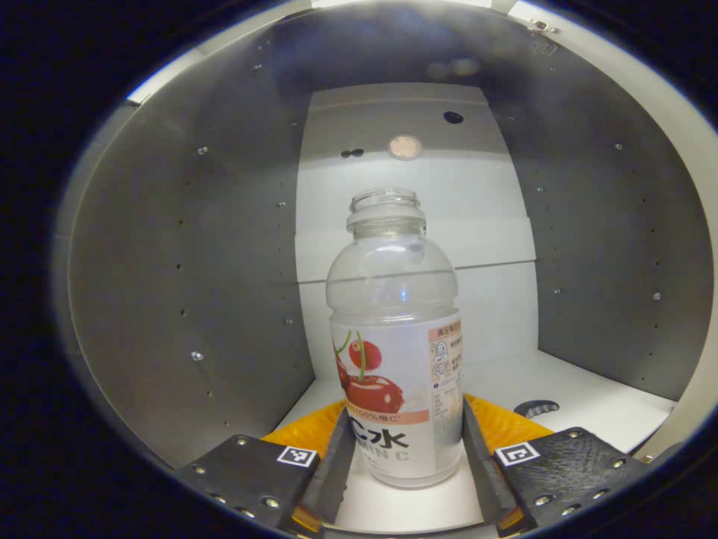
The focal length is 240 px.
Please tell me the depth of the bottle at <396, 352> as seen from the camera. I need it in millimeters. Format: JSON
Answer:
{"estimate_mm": 83}
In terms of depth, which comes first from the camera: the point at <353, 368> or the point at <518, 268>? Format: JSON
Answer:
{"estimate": "point at <353, 368>"}
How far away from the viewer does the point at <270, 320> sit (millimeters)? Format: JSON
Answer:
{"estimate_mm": 236}
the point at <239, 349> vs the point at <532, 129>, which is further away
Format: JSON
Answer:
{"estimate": "point at <532, 129>"}
